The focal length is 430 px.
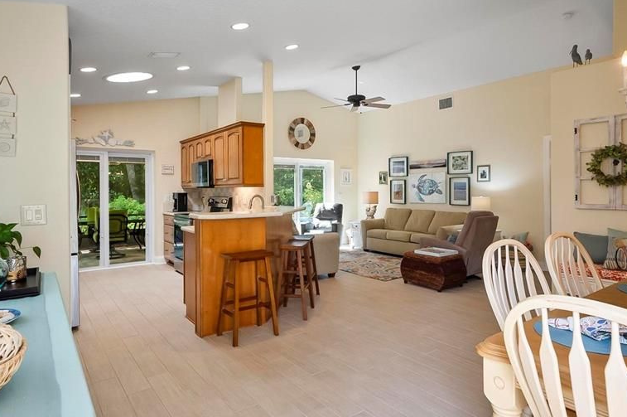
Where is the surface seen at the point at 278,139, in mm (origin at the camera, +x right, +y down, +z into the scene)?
(-717, -1433, 8815)

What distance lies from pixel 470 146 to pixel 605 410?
6.91 m

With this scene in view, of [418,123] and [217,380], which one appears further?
[418,123]

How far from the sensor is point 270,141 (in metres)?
5.46

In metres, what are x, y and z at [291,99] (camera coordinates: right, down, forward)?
(-0.46, -2.28, 8.87)

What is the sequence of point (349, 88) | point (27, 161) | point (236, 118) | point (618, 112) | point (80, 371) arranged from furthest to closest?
point (349, 88), point (236, 118), point (618, 112), point (27, 161), point (80, 371)

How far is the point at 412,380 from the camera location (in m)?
2.86

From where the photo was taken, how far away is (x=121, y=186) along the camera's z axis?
7.01 metres

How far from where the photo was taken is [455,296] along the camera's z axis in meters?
5.10

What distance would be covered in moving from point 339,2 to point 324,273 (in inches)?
151

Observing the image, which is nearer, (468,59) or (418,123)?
(468,59)

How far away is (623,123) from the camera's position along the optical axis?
372cm

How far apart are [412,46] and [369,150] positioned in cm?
438

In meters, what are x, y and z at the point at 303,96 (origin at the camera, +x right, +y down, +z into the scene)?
(-0.21, -2.39, 9.02)

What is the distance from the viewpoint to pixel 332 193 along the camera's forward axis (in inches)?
376

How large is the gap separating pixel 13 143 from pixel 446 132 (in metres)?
6.98

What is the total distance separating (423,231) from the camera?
25.8ft

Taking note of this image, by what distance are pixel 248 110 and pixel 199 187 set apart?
7.57 ft

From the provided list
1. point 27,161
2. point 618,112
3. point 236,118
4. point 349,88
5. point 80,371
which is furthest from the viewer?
point 349,88

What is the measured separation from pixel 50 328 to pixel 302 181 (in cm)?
804

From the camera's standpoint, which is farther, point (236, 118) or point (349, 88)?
point (349, 88)

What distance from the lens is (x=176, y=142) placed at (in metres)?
7.32

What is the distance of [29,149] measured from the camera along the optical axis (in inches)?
98.8
